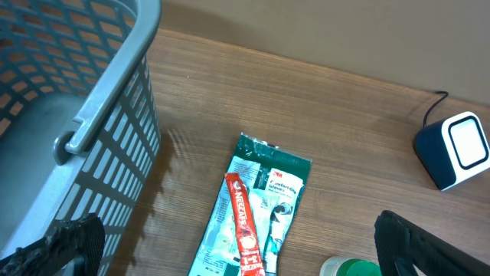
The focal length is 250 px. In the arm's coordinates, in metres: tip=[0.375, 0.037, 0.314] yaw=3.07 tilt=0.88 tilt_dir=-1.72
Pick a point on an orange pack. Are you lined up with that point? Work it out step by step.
Orange pack: at (250, 260)
Going straight down, the gripper lands at: (224, 242)
Gap right in the picture ≈ 0.038 m
Gap up in the picture ≈ -0.022 m
Picture right, in the arm's axes = (cos(yaw), sin(yaw)) = (cos(3.07), sin(3.07)) = (-0.997, 0.072)
Picture up, in the arm's axes = (-sin(yaw), cos(yaw)) = (-0.072, -0.997)
Move = gap right * picture right + gap up * picture up = 0.038 * (-0.997, 0.072) + (-0.022) * (-0.072, -0.997) = (-0.036, 0.025) m
Target = tip + move = (0.375, 0.037) + (-0.036, 0.025) = (0.339, 0.062) m
Length of the move = sqrt((-0.036)^2 + 0.025^2) = 0.044 m
Lined up (within 0.02 m)? 0.044 >= 0.02, so no
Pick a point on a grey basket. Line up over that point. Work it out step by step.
Grey basket: at (77, 161)
Going straight down, the gripper lands at: (224, 242)
Gap right in the picture ≈ -0.105 m
Gap up in the picture ≈ 0.045 m
Picture right, in the arm's axes = (cos(yaw), sin(yaw)) = (cos(3.07), sin(3.07)) = (-0.997, 0.072)
Picture up, in the arm's axes = (-sin(yaw), cos(yaw)) = (-0.072, -0.997)
Move = gap right * picture right + gap up * picture up = -0.105 * (-0.997, 0.072) + 0.045 * (-0.072, -0.997) = (0.101, -0.052) m
Target = tip + move = (0.375, 0.037) + (0.101, -0.052) = (0.476, -0.015) m
Length of the move = sqrt(0.101^2 + (-0.052)^2) = 0.114 m
Lined up to begin with (within 0.02 m)? 0.114 >= 0.02, so no
